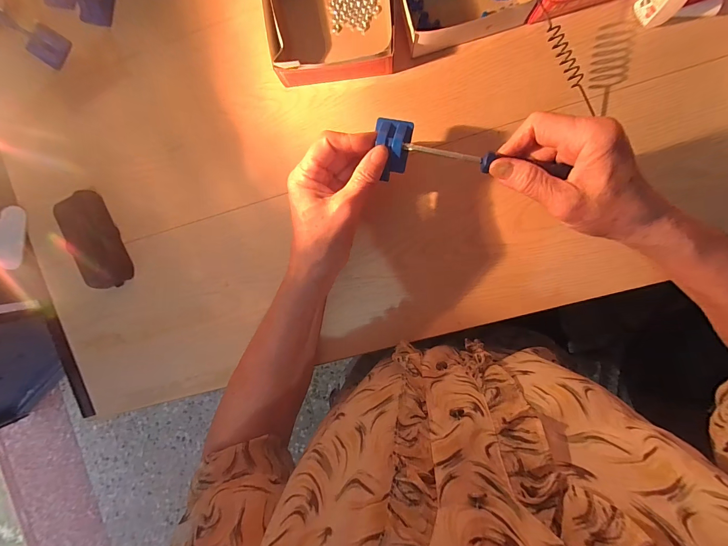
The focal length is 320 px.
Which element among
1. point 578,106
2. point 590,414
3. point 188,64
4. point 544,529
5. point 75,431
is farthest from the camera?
point 75,431

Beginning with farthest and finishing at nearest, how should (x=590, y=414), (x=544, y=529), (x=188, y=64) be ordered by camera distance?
(x=188, y=64), (x=590, y=414), (x=544, y=529)

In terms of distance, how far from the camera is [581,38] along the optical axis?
0.306m

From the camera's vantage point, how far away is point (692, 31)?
11.56 inches

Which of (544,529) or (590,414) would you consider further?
(590,414)

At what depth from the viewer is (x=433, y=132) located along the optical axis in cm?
32.9

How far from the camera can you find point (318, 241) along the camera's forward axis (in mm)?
275

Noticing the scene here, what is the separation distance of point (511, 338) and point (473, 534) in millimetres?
287

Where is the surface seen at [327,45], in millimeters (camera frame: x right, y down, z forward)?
(-39, -241, 336)

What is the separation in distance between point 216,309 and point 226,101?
0.235 metres

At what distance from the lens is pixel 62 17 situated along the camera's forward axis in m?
0.365

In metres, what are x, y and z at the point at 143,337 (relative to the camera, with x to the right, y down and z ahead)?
(-0.263, 0.077, 0.378)

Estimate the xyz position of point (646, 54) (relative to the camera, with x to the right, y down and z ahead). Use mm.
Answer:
(268, -207, 300)

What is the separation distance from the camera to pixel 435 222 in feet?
1.114

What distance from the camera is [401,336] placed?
349mm

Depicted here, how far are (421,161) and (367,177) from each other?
82mm

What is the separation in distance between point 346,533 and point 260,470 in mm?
133

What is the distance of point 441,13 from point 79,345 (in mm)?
550

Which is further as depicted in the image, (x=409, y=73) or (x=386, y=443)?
(x=409, y=73)

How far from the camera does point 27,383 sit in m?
1.110

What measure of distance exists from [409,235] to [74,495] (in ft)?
5.671

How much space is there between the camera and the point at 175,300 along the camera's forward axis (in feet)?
1.220

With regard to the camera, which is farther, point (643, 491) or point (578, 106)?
point (578, 106)
